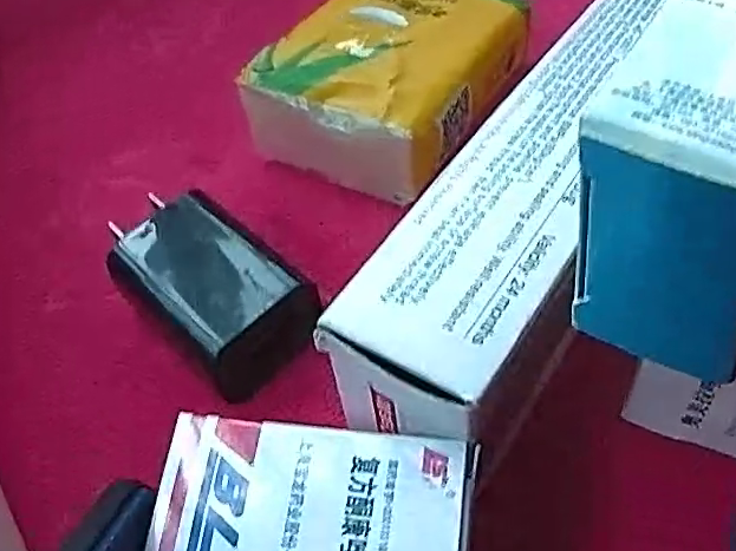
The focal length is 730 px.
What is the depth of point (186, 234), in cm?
15.3
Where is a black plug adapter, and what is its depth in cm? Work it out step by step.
Position in the image: (212, 294)
Edges: (172, 327), (263, 243)
Span in the image = sqrt((263 - 172)^2 + (327 - 243)^2) = 124 px
Physical span ≈ 2.6 cm
Distance from the camera = focal length * physical span / span in the image = 730 * 2.6 / 124 = 15.3 cm
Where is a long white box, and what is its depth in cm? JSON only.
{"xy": [516, 205], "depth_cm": 12.4}
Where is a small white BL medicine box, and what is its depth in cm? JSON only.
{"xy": [316, 542], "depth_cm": 10.1}
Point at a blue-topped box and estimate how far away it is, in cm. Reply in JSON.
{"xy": [717, 158], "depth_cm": 6.8}
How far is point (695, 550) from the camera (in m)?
0.13
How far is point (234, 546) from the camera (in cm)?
10.1
